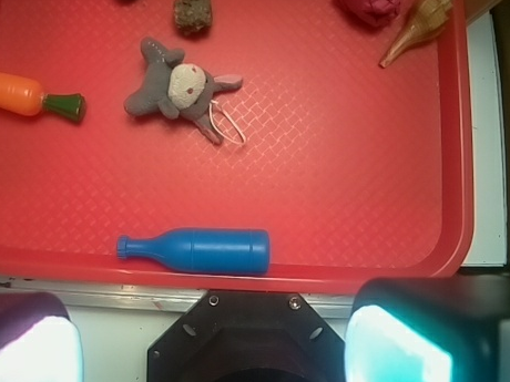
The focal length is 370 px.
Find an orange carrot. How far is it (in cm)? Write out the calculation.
Position in the image: (4, 92)
Edge pixels: (1, 108), (11, 74)
Size in the image = sqrt((11 - 1)^2 + (108 - 74)^2) = 35 px
True size: about 2.8 cm
Depth = focal length * true size / size in the image = 370 * 2.8 / 35 = 29.6 cm
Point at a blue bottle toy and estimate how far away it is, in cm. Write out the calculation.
Position in the image: (196, 248)
Edge pixels: (117, 249), (269, 253)
Size in the image = sqrt((269 - 117)^2 + (253 - 249)^2) = 152 px
True size: about 11.1 cm
Depth = focal length * true size / size in the image = 370 * 11.1 / 152 = 27.0 cm
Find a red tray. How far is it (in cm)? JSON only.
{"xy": [343, 197], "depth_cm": 28.7}
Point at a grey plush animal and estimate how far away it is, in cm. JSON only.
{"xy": [181, 92], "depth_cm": 25.9}
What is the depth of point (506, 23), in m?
0.288
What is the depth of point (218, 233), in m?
0.264
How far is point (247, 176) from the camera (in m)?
0.290
